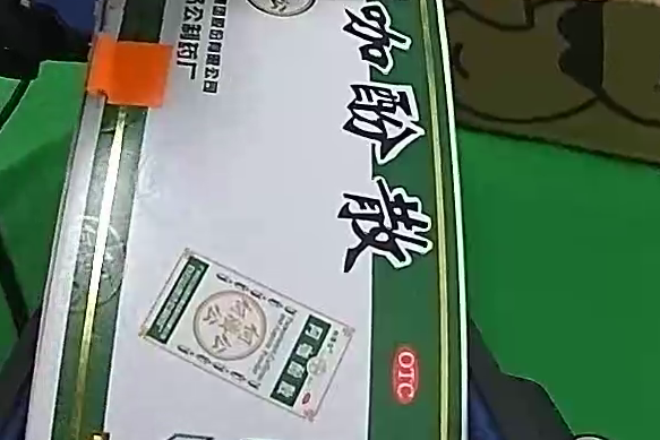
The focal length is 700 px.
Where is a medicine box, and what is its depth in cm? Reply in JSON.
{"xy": [282, 165], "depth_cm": 11.2}
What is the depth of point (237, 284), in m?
0.102
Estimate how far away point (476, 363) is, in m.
0.102
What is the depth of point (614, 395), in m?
0.185
